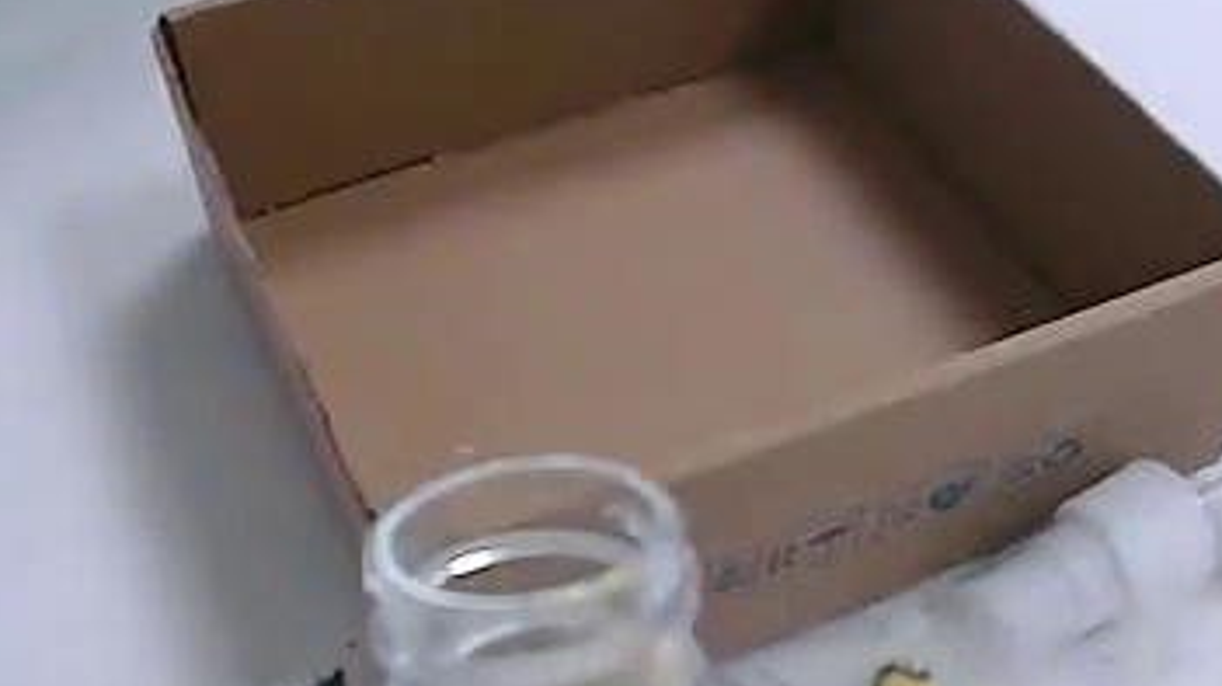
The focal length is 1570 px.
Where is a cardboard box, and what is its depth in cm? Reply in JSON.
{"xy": [945, 464], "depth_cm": 24.9}
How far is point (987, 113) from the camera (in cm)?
32.3
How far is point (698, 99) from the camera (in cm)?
37.5
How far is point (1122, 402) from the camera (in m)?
0.257
